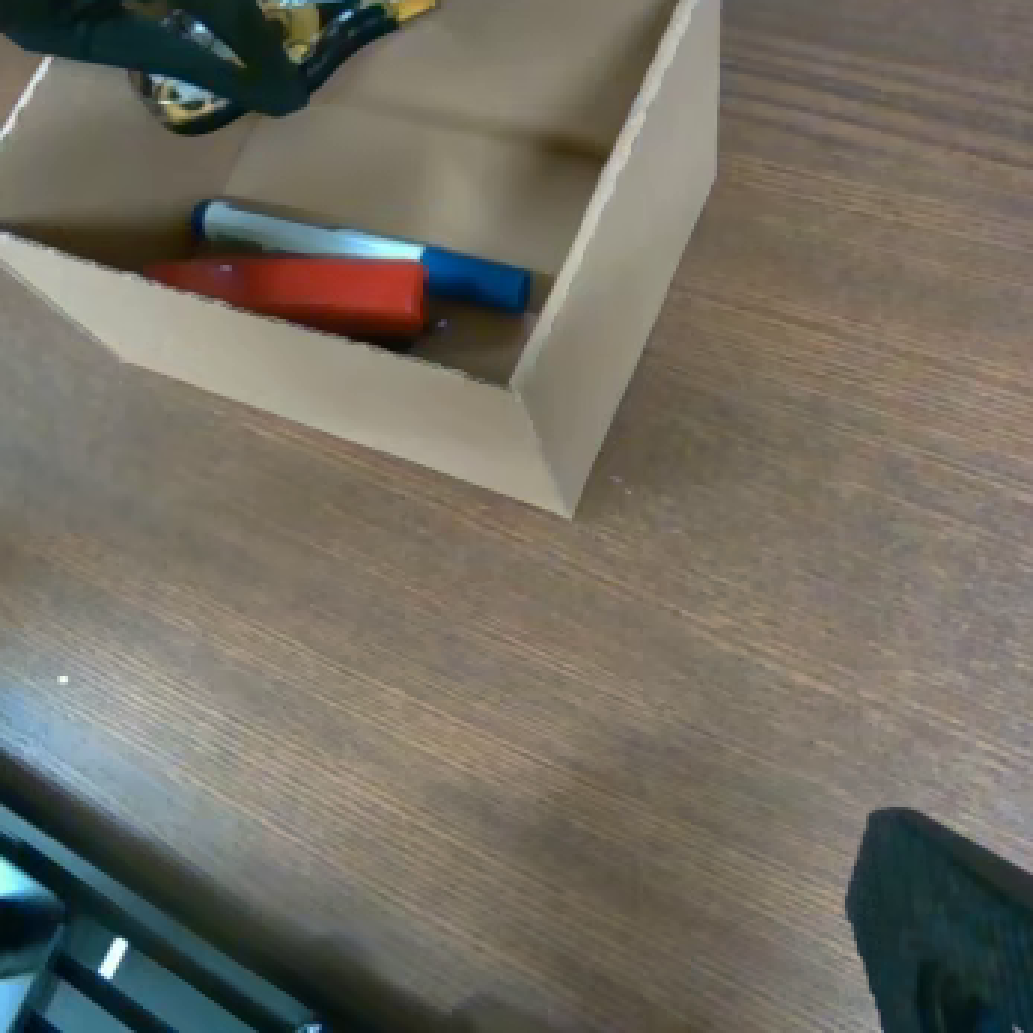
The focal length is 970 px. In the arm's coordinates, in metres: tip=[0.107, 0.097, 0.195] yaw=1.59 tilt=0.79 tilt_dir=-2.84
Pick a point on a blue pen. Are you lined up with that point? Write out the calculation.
Blue pen: at (474, 278)
Where the gripper would land if it went straight down: (593, 826)
Offset right in the image ≈ -0.029 m
Offset up in the image ≈ 0.180 m
Image right, in the arm's axes = (cos(yaw), sin(yaw)) = (cos(1.59), sin(1.59)) = (-0.019, 1.000)
Image up, in the arm's axes = (-sin(yaw), cos(yaw)) = (-1.000, -0.019)
Move = offset right × image right + offset up × image up = -0.029 × (-0.019, 1.000) + 0.180 × (-1.000, -0.019) = (-0.179, -0.032) m
Target = tip + move = (0.107, 0.097) + (-0.179, -0.032) = (-0.072, 0.065) m
Distance to move = √((-0.179)² + (-0.032)²) = 0.182 m
Lined up (within 0.02 m)? 0.182 ≥ 0.02, so no
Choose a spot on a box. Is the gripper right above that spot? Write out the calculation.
Box: at (501, 141)
Where the gripper would land if it went straight down: (593, 826)
Offset right in the image ≈ -0.019 m
Offset up in the image ≈ 0.242 m
Image right, in the arm's axes = (cos(yaw), sin(yaw)) = (cos(1.59), sin(1.59)) = (-0.019, 1.000)
Image up, in the arm's axes = (-sin(yaw), cos(yaw)) = (-1.000, -0.019)
Move = offset right × image right + offset up × image up = -0.019 × (-0.019, 1.000) + 0.242 × (-1.000, -0.019) = (-0.242, -0.024) m
Target = tip + move = (0.107, 0.097) + (-0.242, -0.024) = (-0.135, 0.073) m
Distance to move = √((-0.242)² + (-0.024)²) = 0.243 m
Lined up (within 0.02 m)? 0.243 ≥ 0.02, so no
